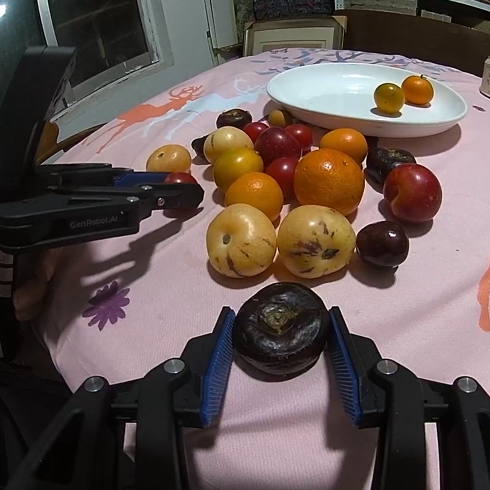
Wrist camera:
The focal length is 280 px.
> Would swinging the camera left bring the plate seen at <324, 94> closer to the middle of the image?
No
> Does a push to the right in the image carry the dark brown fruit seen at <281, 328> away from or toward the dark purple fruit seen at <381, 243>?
Toward
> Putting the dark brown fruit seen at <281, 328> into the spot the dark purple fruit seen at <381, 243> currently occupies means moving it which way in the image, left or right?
Right
